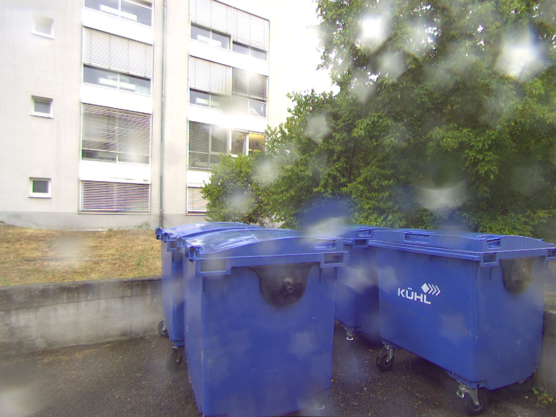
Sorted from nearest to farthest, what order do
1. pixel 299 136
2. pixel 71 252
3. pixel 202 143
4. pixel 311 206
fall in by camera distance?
1. pixel 71 252
2. pixel 299 136
3. pixel 311 206
4. pixel 202 143

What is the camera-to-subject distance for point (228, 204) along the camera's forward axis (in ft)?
42.8

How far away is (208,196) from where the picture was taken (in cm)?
1364

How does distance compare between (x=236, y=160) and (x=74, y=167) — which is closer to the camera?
(x=236, y=160)

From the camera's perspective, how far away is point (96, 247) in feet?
24.9

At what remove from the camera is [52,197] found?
46.8 feet

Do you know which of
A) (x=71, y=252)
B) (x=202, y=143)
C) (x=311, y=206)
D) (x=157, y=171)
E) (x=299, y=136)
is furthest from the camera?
(x=202, y=143)

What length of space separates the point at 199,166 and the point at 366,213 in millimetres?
12195

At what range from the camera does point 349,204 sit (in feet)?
25.2

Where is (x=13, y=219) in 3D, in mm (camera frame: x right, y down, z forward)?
(-9991, 396, 13673)

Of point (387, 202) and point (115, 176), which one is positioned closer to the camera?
point (387, 202)

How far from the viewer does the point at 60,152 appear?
14374 mm

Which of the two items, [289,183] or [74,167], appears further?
[74,167]

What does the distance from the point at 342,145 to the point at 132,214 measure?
11.3 metres

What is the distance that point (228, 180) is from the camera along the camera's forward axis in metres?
14.1

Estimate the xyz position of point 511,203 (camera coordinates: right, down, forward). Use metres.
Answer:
(4.75, -0.09, 6.66)

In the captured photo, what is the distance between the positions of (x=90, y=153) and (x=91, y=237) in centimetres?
619

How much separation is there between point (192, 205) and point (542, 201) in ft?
46.1

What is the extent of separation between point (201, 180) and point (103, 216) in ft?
15.5

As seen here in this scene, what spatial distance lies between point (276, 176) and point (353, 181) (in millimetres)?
2072

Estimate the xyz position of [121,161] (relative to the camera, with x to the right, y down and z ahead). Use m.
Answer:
(-6.88, -2.01, 15.57)

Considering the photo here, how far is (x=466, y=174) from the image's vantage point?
8.44 metres

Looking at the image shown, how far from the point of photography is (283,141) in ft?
27.5
